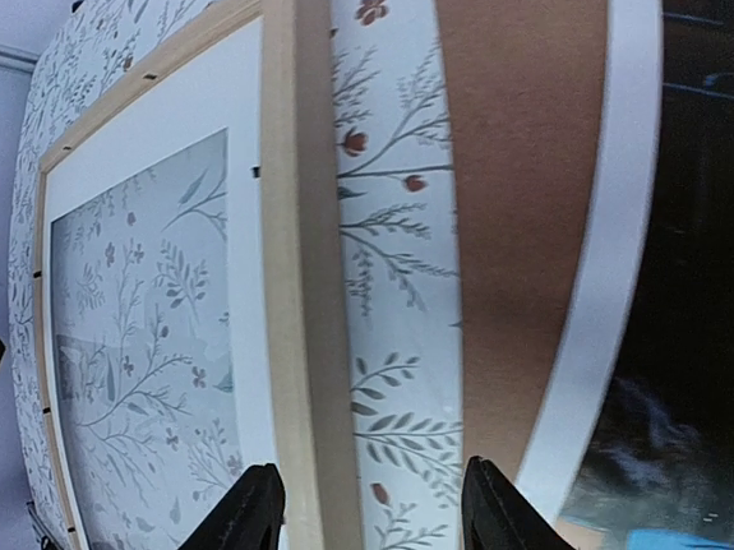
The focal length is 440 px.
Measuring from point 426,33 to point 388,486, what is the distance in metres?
0.169

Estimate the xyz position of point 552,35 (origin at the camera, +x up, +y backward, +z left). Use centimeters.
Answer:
(7.8, -11.8, -6.1)

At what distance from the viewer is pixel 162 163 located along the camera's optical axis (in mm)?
233

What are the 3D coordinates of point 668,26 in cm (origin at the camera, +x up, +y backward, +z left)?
(7.6, -9.7, -9.4)

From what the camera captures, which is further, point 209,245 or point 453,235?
point 209,245

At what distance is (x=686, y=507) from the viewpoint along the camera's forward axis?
3.67 inches

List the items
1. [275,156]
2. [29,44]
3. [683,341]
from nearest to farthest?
1. [683,341]
2. [275,156]
3. [29,44]

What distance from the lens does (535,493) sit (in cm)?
12.0

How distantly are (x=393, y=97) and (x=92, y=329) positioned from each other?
0.281 m

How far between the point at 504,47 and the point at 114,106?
0.779 ft

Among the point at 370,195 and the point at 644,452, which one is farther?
the point at 370,195

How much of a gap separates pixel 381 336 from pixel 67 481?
0.360 meters

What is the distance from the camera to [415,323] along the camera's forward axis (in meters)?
0.146

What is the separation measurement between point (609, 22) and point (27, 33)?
733mm

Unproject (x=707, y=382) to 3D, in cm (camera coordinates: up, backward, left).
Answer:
(-3.1, -9.4, -9.5)

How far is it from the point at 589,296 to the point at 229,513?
107 mm

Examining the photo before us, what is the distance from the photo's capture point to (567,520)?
0.372 ft

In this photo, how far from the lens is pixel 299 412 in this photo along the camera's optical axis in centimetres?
14.1

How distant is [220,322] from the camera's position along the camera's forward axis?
0.655 feet

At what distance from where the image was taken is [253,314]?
0.559ft

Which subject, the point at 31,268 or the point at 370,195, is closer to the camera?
the point at 370,195

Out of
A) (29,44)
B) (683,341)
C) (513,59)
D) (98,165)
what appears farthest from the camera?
(29,44)

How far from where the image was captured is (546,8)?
11.8cm
